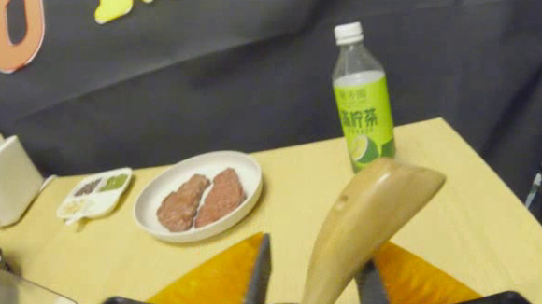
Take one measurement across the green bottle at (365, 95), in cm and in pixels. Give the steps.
Real size ~ 5.9 cm
Edges: (335, 100), (387, 92)
Size in pixels = sqrt((387 - 335)**2 + (100 - 92)**2) = 53 px
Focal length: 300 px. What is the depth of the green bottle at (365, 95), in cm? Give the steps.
Depth = focal length * real size / size in pixels = 300 * 5.9 / 53 = 33.4 cm
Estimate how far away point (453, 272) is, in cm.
21.0
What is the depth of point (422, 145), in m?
0.434
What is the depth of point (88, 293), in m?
0.228
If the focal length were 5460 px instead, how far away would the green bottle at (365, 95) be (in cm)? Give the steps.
Depth = focal length * real size / size in pixels = 5460 * 5.9 / 53 = 607.8 cm
